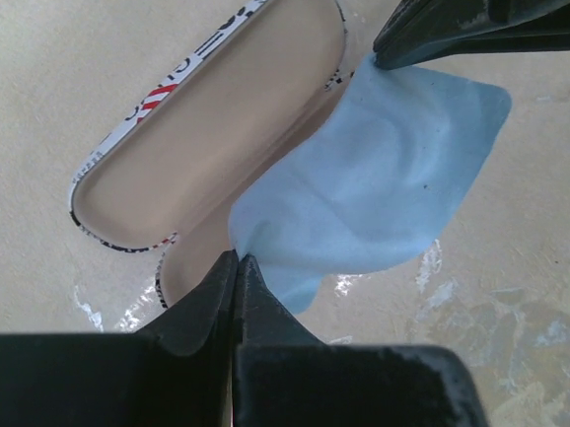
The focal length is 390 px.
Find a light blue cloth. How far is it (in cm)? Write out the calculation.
Location: (363, 196)
Endpoints: (319, 130), (436, 236)
Span in the image = √((436 − 319)² + (236 − 130)²) = 158 px
Real span ≈ 6.7 cm
Distance = focal length × real span ÷ span in the image = 390 × 6.7 ÷ 158 = 16.5 cm
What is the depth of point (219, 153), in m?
0.211
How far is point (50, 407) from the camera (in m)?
0.030
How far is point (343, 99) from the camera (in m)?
0.168
